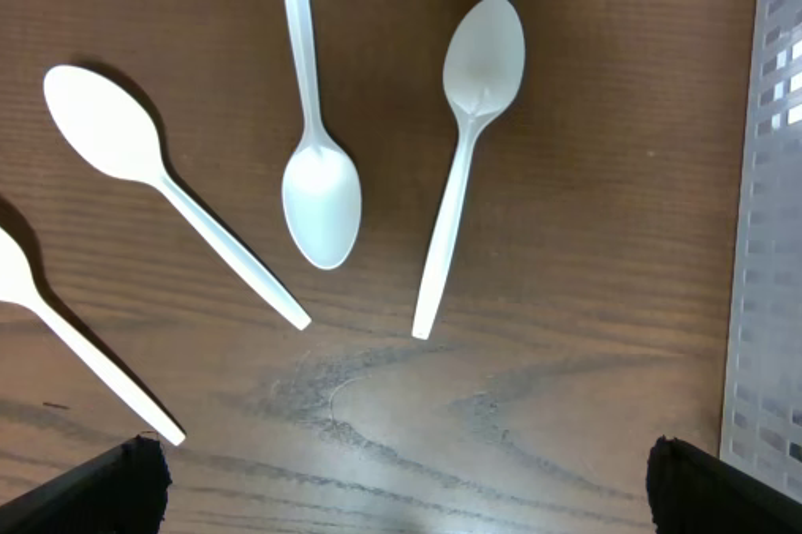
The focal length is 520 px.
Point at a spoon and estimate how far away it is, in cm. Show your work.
Position in the image: (103, 120)
Opposite edges: (50, 69), (306, 325)
Size in the image = √((306 - 50)² + (325 - 69)²) = 362 px
Actual size ≈ 17.2 cm
Distance from the camera = focal length × actual size / size in the image = 520 × 17.2 / 362 = 24.7 cm
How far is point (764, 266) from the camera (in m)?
0.224
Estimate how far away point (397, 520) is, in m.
0.262
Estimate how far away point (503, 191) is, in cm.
25.1
